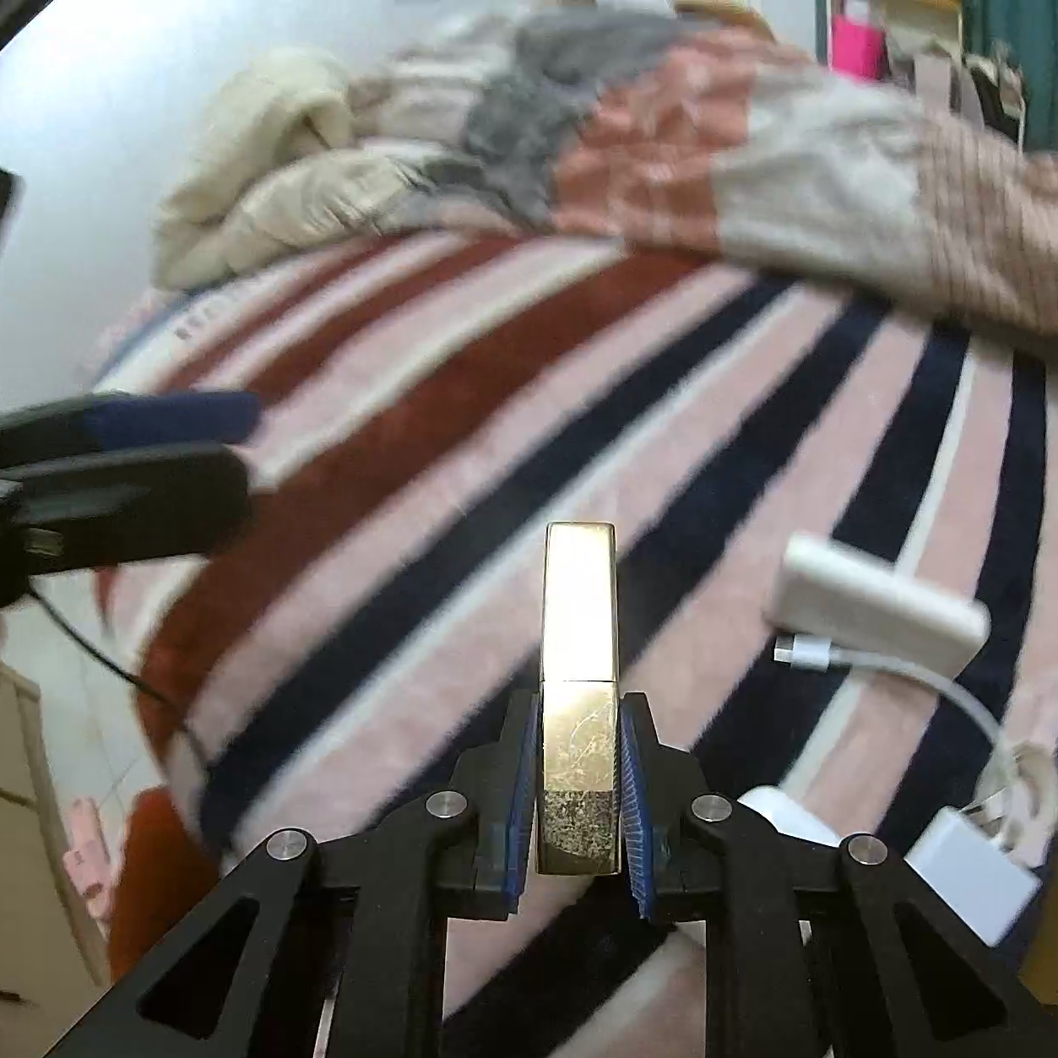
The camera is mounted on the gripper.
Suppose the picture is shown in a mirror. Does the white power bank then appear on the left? yes
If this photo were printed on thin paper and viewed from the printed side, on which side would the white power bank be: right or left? right
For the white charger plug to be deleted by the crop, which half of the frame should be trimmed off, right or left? right
